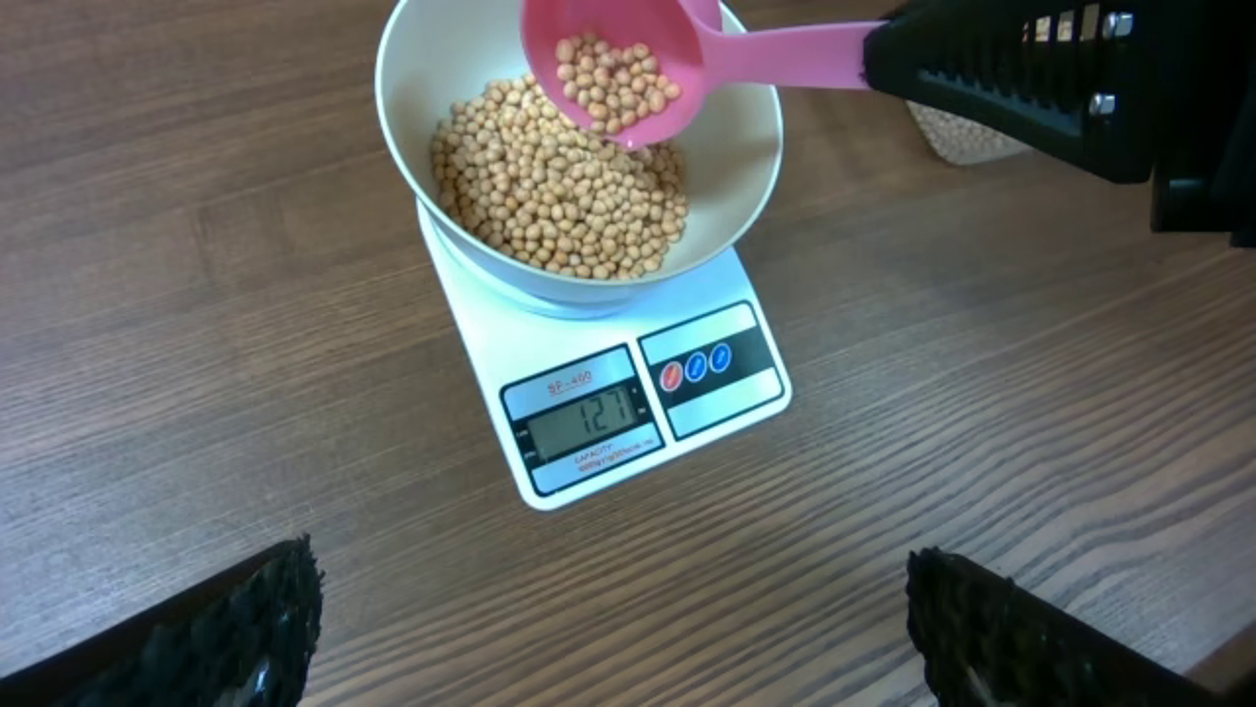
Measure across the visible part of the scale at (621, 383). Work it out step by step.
Actual size ≈ 14.9 cm
Edge pixels: (471, 362), (738, 262)
Size in pixels = sqrt((738 - 471)^2 + (362 - 262)^2) = 285 px
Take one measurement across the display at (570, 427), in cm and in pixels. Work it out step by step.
Actual size ≈ 5.0 cm
Edge pixels: (535, 442), (630, 404)
Size in pixels = sqrt((630 - 535)^2 + (442 - 404)^2) = 102 px
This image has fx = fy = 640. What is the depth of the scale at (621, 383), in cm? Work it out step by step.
Distance from the camera = focal length * actual size / size in pixels = 640 * 14.9 / 285 = 33.5 cm
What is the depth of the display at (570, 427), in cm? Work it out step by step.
Distance from the camera = focal length * actual size / size in pixels = 640 * 5.0 / 102 = 31.4 cm
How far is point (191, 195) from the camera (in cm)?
31.4
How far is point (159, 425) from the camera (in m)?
0.283
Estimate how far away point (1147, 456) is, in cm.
39.7
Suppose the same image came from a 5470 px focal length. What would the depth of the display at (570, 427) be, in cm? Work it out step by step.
Distance from the camera = focal length * actual size / size in pixels = 5470 * 5.0 / 102 = 268.1 cm
